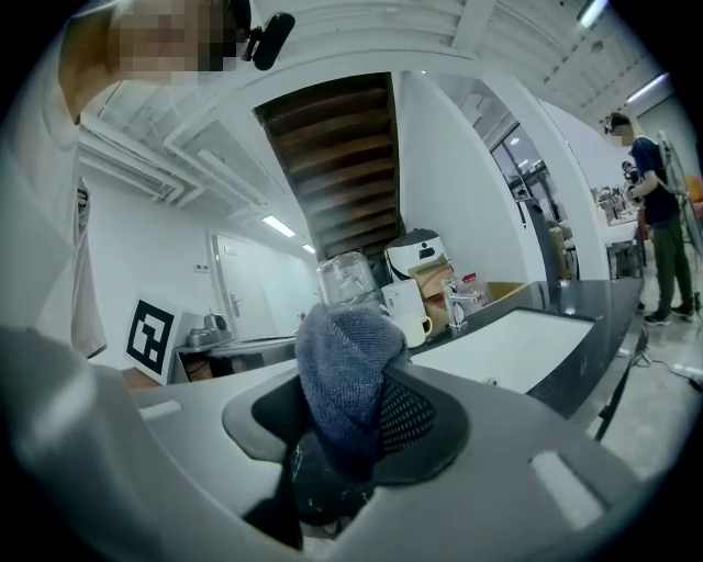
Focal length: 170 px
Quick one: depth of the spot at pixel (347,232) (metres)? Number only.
2.364
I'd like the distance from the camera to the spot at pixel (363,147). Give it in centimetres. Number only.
145.0
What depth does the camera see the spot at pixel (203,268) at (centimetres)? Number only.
162.7
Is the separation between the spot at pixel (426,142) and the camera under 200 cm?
yes
